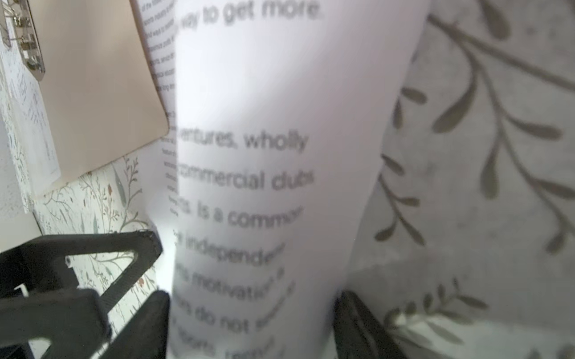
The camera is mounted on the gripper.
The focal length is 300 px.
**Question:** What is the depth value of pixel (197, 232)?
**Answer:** 0.078 m.

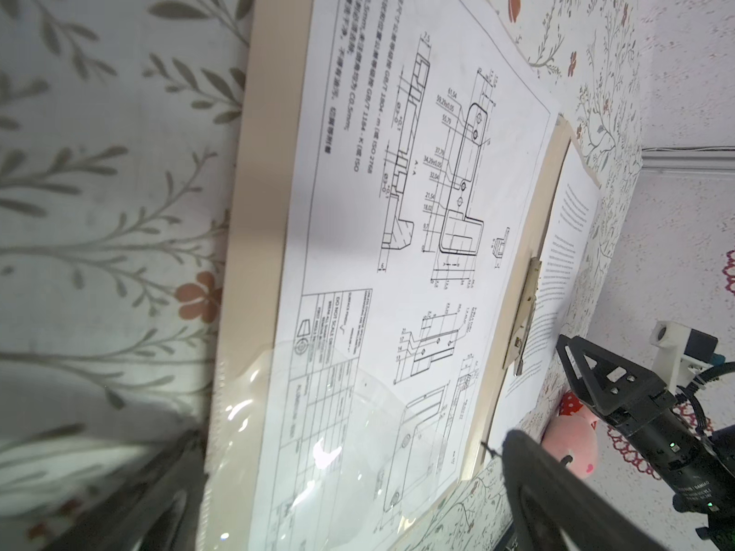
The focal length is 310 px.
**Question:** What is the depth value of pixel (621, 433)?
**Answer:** 0.352 m.

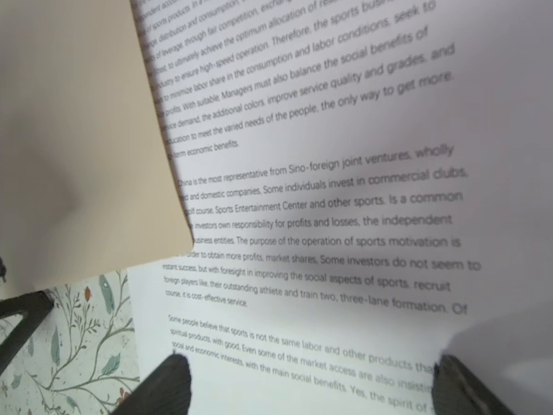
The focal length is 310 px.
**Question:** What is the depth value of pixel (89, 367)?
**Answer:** 0.229 m.

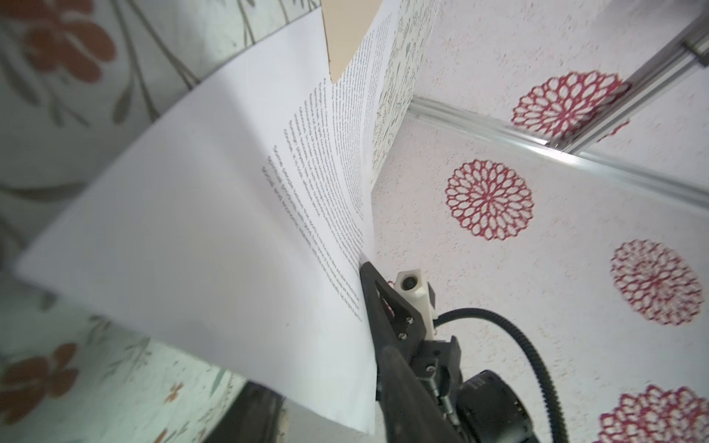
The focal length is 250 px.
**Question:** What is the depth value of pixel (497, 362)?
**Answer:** 0.508 m.

